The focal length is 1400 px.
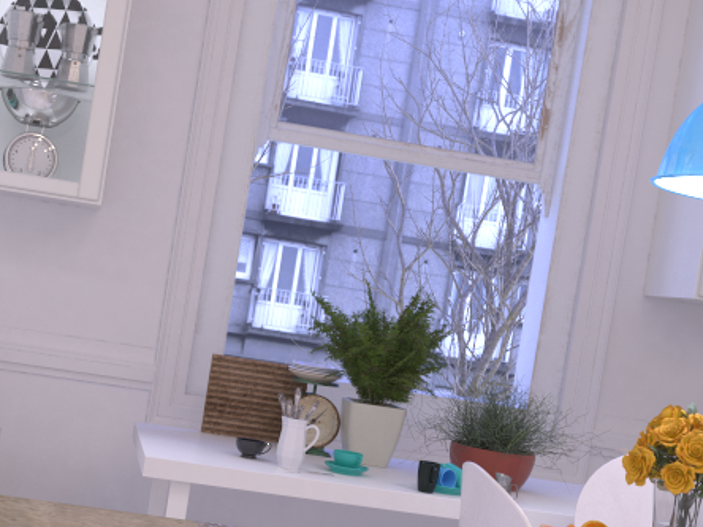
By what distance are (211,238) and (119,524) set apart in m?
3.25

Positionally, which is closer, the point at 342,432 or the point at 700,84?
the point at 342,432

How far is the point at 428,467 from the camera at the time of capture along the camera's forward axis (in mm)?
3570

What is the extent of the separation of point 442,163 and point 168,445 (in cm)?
153

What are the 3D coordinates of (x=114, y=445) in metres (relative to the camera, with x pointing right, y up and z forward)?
(-0.75, -0.58, 4.39)

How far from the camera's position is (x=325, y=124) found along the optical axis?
184 inches

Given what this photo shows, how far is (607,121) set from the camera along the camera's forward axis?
4698 mm

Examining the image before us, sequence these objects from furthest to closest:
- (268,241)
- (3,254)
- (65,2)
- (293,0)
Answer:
1. (268,241)
2. (293,0)
3. (3,254)
4. (65,2)

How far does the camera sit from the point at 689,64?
15.3ft

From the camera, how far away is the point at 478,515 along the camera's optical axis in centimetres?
226

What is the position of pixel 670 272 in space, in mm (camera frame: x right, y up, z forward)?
(998, -33, 4532)

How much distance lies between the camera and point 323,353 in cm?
791

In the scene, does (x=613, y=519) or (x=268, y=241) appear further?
(x=268, y=241)

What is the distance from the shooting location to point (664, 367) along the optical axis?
15.5ft

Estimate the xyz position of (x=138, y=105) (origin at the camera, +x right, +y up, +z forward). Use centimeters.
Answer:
(-67, 50, 440)

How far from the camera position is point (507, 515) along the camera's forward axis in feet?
7.16

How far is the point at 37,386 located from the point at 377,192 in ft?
12.7

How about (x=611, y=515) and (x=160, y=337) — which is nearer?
(x=611, y=515)

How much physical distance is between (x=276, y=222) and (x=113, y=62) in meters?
3.88

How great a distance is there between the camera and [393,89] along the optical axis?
4.71 metres

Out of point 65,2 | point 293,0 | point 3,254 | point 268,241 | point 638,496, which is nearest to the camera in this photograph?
point 638,496

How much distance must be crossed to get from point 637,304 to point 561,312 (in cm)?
25

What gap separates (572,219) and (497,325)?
5.80 feet
